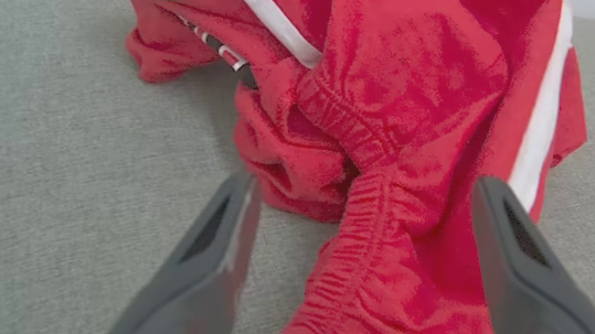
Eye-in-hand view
(1) Give an estimate of the distance between the point at <166, 74> and the point at <516, 23>. Give it in millimetres. Leave out the unit.
Solution: 166
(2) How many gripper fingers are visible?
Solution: There are two gripper fingers visible.
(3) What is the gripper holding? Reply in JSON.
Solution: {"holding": null}
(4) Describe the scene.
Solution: A crumpled red garment with white stripes lies on a grey, fabric-like surface. Two dark gripper fingers reach in from the bottom of the view, one on each side.
(5) Which lies at a shorter distance from the camera: the point at <71, 320> or the point at <194, 186>?
Solution: point at <71, 320>
(6) How much distance separates the camera from the clothing at <395, 49>, in millimetres? Leave out the unit.
Solution: 191
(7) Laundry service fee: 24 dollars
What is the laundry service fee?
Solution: The laundry service fee is 24 dollars.
